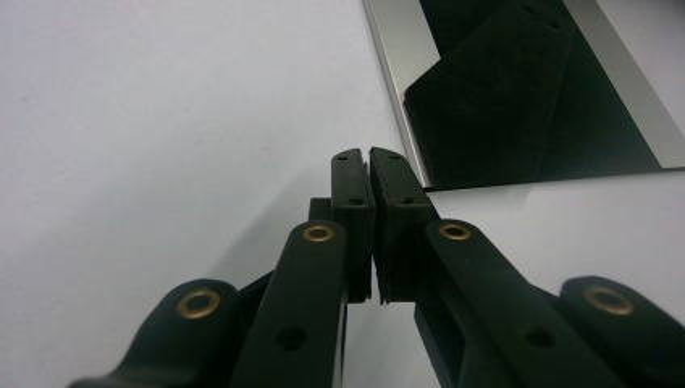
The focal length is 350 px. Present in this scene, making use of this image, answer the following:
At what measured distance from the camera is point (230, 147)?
13.4 centimetres

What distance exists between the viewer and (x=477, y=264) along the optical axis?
6.6 cm

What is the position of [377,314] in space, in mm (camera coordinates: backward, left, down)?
(-118, -12, 41)

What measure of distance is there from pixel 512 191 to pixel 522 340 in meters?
0.117

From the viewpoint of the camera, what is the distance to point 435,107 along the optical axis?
0.163 m

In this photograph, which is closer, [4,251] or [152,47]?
[4,251]

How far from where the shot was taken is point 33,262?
4.08 inches

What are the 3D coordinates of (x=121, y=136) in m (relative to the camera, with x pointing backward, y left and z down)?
(-0.127, 0.081, -0.021)

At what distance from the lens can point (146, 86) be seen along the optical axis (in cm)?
13.8

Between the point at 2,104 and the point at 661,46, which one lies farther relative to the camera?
the point at 661,46

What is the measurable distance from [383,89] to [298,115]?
1.75 inches

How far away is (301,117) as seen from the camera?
0.147m

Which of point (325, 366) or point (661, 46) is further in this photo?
point (661, 46)

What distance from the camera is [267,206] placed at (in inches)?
5.00

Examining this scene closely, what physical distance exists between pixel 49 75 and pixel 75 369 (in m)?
0.107

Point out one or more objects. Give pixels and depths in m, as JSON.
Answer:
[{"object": "plate", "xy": [519, 89], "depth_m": 0.181}]

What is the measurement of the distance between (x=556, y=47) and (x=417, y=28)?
0.087 metres

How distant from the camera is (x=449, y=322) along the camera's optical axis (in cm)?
7.0
